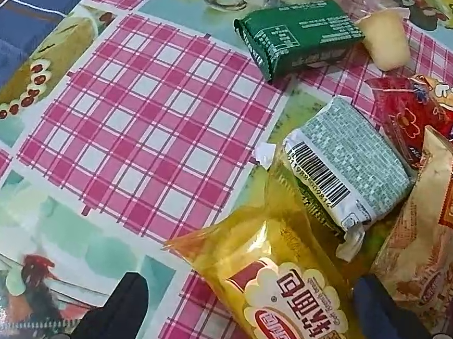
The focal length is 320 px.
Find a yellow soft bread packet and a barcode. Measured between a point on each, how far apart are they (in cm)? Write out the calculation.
Yellow soft bread packet: at (262, 259), depth ≈ 10.9 cm
Barcode: at (302, 156), depth ≈ 14.5 cm
Gap in the image plane ≈ 4.5 cm
Depth gap = 14.5 − 10.9 = 3.6 cm
Total distance = √(gap in the image plane² + depth gap²) = √(4.5² + 3.6²) = 5.8 cm
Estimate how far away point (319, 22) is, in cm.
17.5
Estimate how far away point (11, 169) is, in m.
0.15
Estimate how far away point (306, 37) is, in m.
0.17
